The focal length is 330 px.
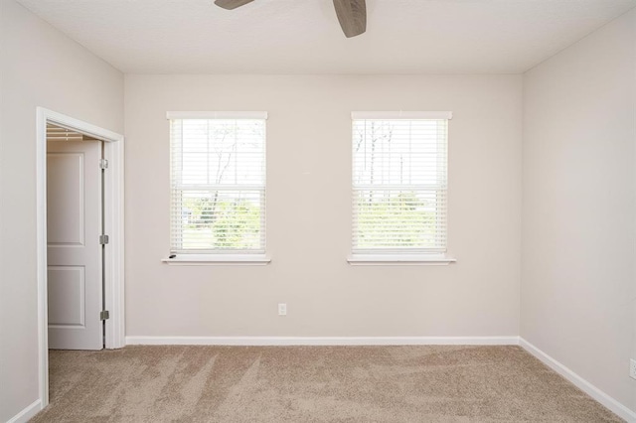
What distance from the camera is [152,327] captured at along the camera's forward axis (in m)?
3.30

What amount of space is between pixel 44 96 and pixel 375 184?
2716 millimetres

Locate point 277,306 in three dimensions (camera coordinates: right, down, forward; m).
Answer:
(-0.40, 0.95, 3.30)

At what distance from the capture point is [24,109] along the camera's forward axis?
2129mm

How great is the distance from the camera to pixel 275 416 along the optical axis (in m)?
2.22

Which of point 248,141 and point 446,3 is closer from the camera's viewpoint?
point 446,3

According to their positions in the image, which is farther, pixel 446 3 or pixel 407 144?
pixel 407 144

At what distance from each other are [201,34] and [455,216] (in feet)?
9.06

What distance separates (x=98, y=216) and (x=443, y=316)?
11.4ft

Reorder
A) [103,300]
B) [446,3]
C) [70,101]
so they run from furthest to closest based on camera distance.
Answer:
[103,300] → [70,101] → [446,3]

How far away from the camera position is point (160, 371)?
2.78 metres

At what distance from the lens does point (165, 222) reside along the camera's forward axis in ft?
10.8

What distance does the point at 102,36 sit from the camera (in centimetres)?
254

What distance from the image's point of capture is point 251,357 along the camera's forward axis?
302 cm

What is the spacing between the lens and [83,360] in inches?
116

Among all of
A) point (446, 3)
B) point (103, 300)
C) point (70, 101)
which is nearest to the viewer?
point (446, 3)

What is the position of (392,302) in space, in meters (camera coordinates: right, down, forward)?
(0.74, 0.91, 3.30)

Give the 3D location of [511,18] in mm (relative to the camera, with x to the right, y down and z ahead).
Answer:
(1341, -1341, 2293)

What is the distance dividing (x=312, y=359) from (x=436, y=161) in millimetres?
2241

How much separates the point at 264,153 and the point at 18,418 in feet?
8.60

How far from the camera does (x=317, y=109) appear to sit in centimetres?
326

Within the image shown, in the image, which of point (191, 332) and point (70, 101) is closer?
point (70, 101)

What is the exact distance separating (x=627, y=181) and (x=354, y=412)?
2399 millimetres
